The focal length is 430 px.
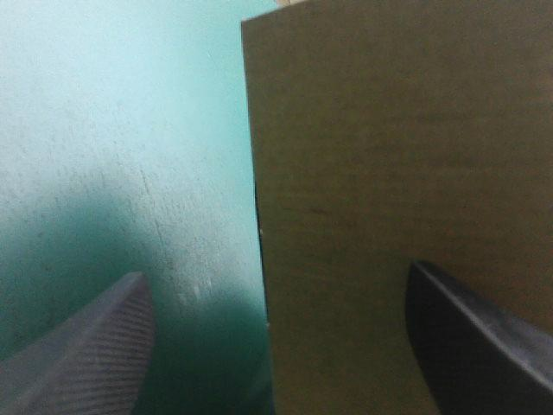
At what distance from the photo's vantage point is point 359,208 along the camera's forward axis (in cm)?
12.7

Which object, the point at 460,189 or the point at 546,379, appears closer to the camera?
the point at 546,379

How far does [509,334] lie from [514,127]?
5.1 cm

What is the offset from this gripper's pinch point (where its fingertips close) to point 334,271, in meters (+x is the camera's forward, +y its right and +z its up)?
(0.014, 0.018, 0.005)

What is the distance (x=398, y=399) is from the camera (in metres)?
0.128

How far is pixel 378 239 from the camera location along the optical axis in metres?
0.125

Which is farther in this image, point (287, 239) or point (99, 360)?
point (287, 239)

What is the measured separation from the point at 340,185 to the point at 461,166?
34 millimetres

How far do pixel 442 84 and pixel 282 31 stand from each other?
51 mm

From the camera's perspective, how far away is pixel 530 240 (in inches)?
4.15

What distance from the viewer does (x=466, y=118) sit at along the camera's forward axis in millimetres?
110

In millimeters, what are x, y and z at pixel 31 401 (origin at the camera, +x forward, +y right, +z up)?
(64, -36, -32)

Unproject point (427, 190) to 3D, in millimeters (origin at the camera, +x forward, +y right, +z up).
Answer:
(116, 42, -1)

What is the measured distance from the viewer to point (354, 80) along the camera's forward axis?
123 mm

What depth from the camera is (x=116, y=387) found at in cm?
9.5

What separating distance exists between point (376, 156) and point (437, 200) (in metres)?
0.020

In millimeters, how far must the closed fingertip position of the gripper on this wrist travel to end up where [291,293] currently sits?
24

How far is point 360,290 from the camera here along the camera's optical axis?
0.130 meters

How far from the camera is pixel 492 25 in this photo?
0.104 metres

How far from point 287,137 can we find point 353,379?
7.9 cm

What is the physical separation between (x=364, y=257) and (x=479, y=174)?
39 millimetres

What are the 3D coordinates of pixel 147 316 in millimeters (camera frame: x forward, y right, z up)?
(114, -33, -34)

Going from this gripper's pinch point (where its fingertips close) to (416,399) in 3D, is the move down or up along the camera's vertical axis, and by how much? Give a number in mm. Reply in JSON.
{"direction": "down", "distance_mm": 30}

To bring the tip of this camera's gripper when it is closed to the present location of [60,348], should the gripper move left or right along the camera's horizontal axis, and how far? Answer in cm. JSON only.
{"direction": "left", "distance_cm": 4.1}
